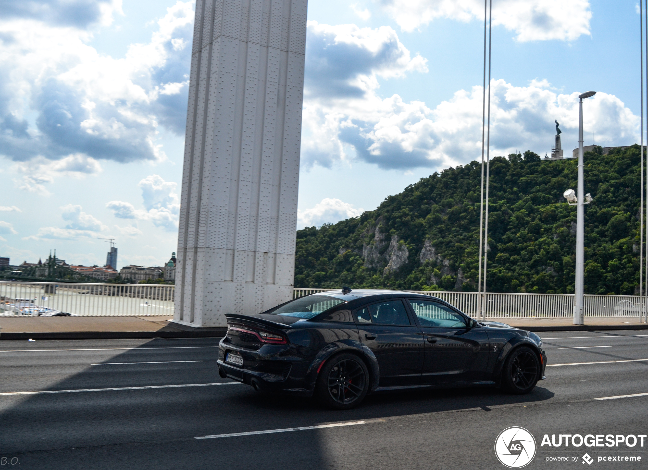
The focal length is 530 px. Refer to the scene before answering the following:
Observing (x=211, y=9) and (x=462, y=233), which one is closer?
(x=211, y=9)

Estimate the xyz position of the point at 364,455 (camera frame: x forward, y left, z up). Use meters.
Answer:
(4.74, -0.36, -1.95)

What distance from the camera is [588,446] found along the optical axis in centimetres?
530

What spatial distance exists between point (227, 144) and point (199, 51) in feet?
12.5

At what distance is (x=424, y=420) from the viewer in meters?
6.06

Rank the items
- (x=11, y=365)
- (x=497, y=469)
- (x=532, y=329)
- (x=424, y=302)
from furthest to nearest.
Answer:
1. (x=532, y=329)
2. (x=11, y=365)
3. (x=424, y=302)
4. (x=497, y=469)

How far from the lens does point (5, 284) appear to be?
1606 cm

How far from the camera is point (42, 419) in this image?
5566 mm

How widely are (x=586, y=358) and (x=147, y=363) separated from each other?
9.63 metres

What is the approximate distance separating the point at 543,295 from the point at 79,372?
71.0 feet

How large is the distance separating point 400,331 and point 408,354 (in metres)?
0.30

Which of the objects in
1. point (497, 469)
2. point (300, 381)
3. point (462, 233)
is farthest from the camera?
point (462, 233)

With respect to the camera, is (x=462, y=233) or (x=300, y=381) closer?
(x=300, y=381)

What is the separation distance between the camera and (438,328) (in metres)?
7.12

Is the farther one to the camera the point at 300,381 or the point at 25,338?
the point at 25,338

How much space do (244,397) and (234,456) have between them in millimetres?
2448

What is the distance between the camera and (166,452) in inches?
182

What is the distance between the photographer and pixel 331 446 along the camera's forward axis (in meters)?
4.97

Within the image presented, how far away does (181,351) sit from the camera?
11.7 metres

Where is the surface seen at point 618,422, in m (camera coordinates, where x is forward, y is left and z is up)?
(6.24, -3.44, -2.18)

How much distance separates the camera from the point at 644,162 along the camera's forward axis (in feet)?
200

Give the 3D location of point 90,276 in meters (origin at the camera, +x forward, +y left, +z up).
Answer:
(48.38, 21.15, -3.74)

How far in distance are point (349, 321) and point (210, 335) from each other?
9.89 meters
